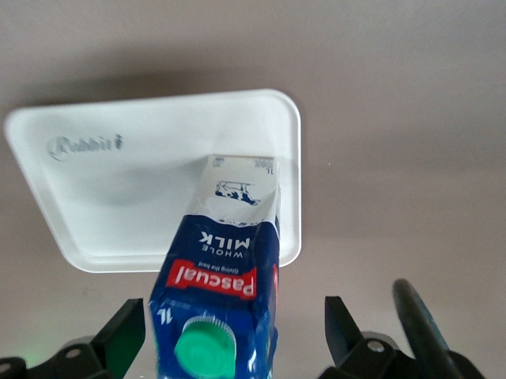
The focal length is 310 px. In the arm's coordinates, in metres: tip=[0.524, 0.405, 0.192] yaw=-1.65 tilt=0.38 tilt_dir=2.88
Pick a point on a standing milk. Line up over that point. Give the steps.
Standing milk: pixel (222, 276)
Spot straight below the gripper: (235, 295)
Gap right in the picture ≈ -0.009 m
Gap up in the picture ≈ 0.000 m
Picture right, in the arm's axes = (cos(yaw), sin(yaw)) = (cos(-1.65), sin(-1.65)) = (-0.079, -0.997)
Picture up, in the arm's axes = (-sin(yaw), cos(yaw)) = (0.997, -0.079)
Move = gap right × picture right + gap up × picture up = -0.009 × (-0.079, -0.997) + 0.000 × (0.997, -0.079) = (0.001, 0.009) m
New position = tip + move = (0.524, 0.405) + (0.001, 0.009) = (0.525, 0.414) m
Length of the move = √(0.001² + 0.009²) = 0.009 m
Lined up already (within 0.02 m)? 0.009 < 0.02, so yes
